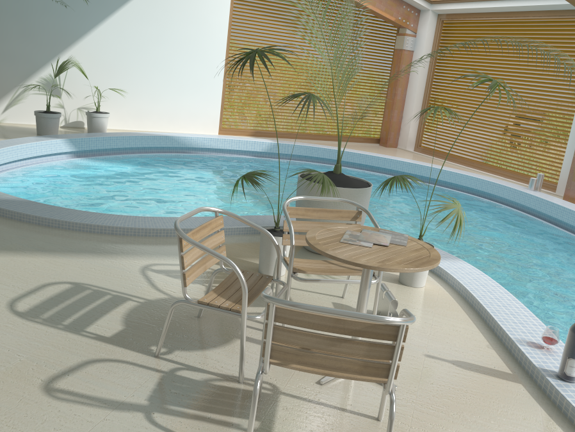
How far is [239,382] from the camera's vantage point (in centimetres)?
287

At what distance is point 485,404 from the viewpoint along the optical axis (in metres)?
2.98

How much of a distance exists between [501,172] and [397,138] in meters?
2.92

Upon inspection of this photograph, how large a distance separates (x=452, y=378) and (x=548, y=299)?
2.66 meters

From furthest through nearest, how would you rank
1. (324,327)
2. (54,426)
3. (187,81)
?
1. (187,81)
2. (54,426)
3. (324,327)

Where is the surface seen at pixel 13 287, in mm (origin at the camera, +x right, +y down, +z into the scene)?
(-1743, 454, 3594)

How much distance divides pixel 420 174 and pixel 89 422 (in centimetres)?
898

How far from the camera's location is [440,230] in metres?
7.37

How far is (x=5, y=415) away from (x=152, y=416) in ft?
2.00

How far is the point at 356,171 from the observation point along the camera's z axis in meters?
11.0

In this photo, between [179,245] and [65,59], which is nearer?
[179,245]

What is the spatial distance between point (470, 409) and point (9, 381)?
2.25m

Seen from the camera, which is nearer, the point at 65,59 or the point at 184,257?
the point at 184,257

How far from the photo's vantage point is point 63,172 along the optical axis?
7883mm

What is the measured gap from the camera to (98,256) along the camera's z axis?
14.1 ft

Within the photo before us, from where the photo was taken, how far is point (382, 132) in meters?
13.2

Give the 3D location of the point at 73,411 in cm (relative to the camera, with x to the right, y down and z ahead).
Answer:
(-94, 85, 249)

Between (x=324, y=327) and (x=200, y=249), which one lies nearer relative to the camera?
(x=324, y=327)

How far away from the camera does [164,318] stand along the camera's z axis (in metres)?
3.44

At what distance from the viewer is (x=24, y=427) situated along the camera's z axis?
7.70 ft

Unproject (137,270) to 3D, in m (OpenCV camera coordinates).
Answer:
(-1.09, 0.39, 4.13)

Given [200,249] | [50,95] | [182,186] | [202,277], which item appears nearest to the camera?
[200,249]

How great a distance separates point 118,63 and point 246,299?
8635 mm
